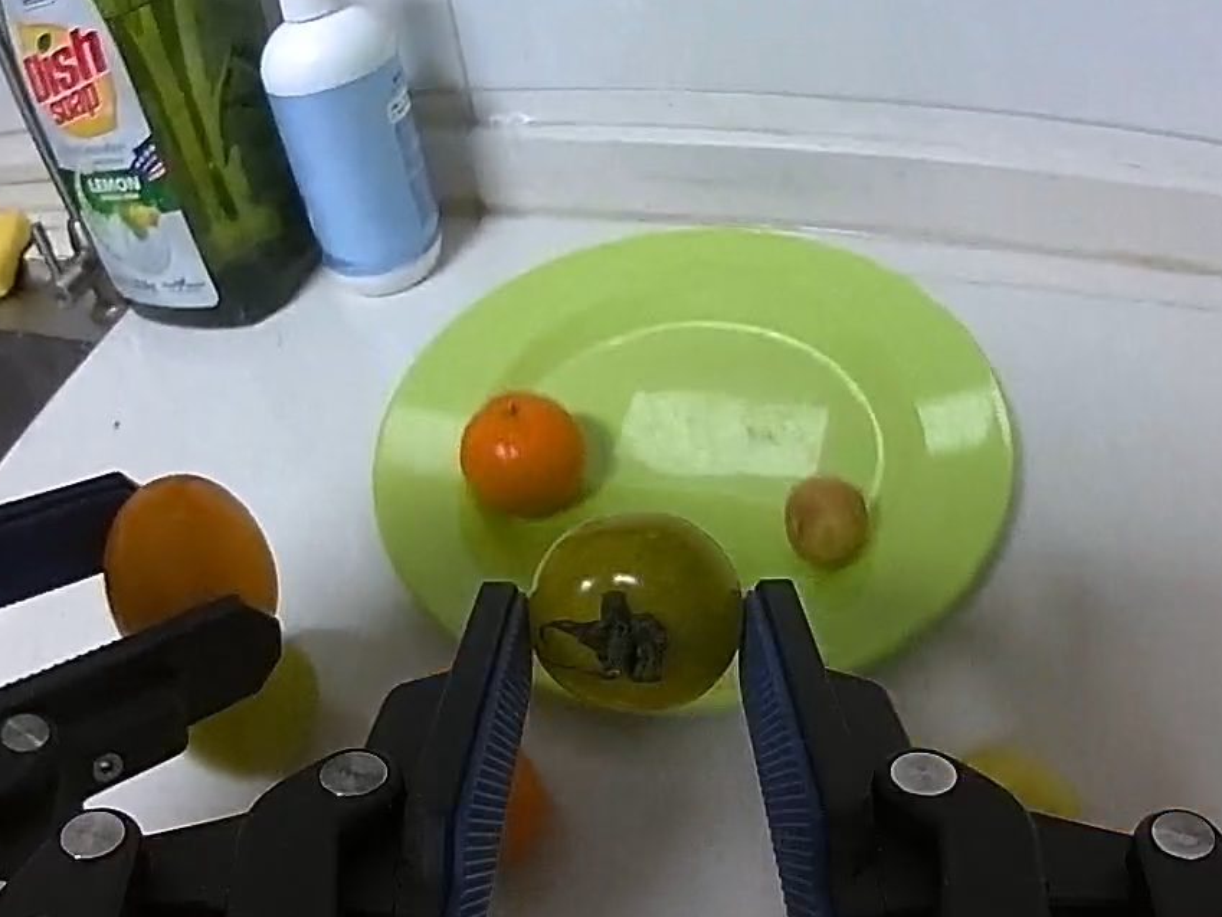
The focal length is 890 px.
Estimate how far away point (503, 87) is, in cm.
42.1
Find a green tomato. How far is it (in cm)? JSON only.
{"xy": [634, 624], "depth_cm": 11.0}
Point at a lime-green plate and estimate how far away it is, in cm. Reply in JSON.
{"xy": [767, 300], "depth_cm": 35.6}
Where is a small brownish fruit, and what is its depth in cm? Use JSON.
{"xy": [825, 518], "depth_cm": 25.5}
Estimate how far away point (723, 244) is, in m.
0.373
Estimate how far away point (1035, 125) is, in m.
0.358
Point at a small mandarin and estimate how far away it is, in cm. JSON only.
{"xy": [523, 451], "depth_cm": 27.9}
